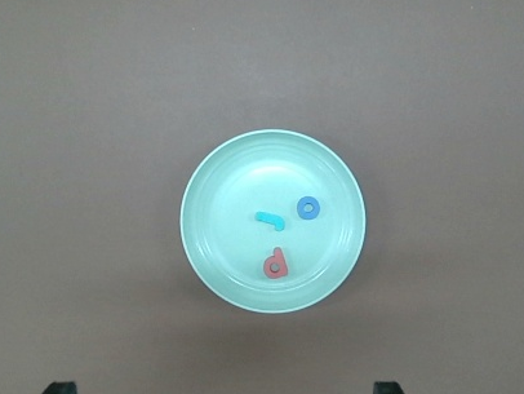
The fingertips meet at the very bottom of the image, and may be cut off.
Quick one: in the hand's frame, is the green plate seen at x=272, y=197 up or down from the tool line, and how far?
35 mm up

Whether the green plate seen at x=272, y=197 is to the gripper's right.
yep

